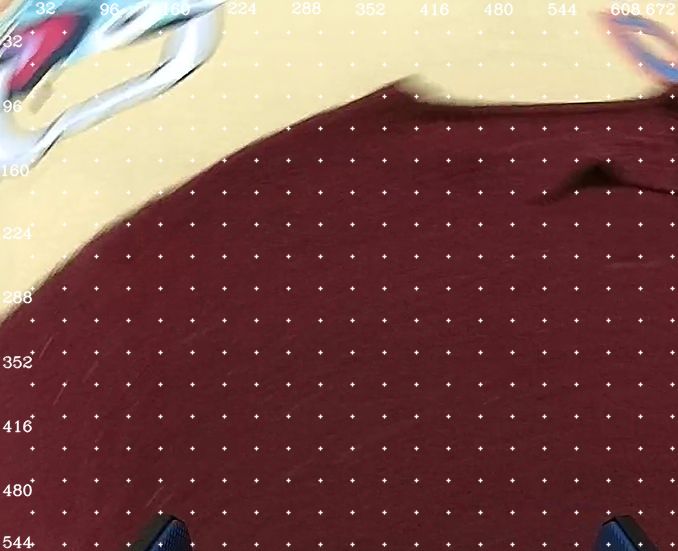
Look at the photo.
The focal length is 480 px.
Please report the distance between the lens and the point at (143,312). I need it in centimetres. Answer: Approximately 21.2 cm.
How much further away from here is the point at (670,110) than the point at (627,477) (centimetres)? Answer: Approximately 9.2 cm.
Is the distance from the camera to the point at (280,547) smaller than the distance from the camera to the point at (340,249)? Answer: Yes.
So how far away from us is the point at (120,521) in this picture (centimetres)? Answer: Approximately 16.5 cm.
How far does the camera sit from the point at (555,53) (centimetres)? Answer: Approximately 28.8 cm.
